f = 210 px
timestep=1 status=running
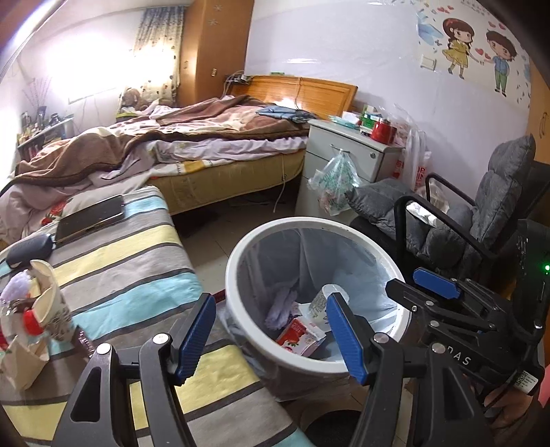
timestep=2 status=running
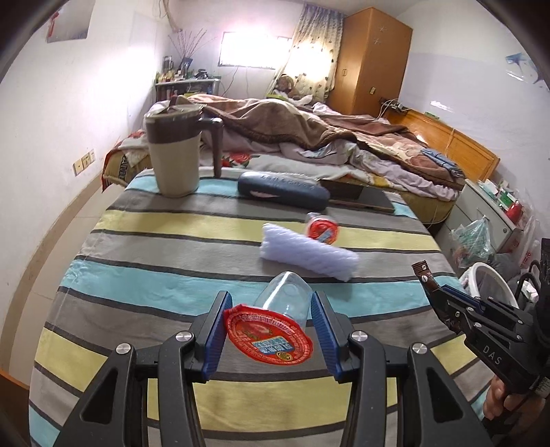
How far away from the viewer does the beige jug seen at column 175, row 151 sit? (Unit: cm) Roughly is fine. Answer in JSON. {"value_cm": 25}
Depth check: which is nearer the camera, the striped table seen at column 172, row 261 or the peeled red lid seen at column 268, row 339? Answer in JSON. {"value": "peeled red lid"}
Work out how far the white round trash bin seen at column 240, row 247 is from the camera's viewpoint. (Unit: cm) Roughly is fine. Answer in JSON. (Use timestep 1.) {"value_cm": 27}
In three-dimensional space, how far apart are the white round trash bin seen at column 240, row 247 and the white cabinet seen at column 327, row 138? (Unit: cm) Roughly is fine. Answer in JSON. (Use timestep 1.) {"value_cm": 79}
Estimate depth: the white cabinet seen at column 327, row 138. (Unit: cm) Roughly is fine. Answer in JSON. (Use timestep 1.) {"value_cm": 84}
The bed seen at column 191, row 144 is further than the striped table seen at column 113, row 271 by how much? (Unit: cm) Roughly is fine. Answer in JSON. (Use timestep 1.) {"value_cm": 57}
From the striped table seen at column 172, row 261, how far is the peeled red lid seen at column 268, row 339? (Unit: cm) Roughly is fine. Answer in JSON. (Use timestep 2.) {"value_cm": 16}
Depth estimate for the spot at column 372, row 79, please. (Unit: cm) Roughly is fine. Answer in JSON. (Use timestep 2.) {"value_cm": 153}
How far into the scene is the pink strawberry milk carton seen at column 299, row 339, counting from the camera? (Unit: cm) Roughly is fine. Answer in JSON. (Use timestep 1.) {"value_cm": 28}
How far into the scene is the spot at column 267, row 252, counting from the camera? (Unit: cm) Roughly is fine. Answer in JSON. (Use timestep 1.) {"value_cm": 33}
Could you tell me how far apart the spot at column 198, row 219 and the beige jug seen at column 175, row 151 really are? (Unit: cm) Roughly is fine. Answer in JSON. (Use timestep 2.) {"value_cm": 10}
